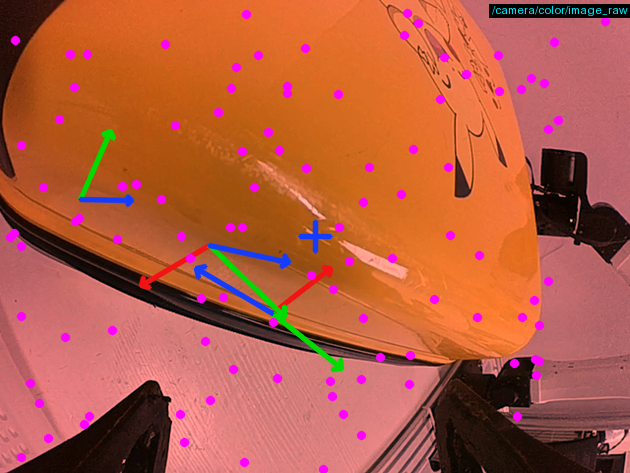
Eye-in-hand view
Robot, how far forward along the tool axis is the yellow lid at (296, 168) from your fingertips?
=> Approx. 3 centimeters.
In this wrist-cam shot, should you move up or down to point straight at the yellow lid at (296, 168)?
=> Up.
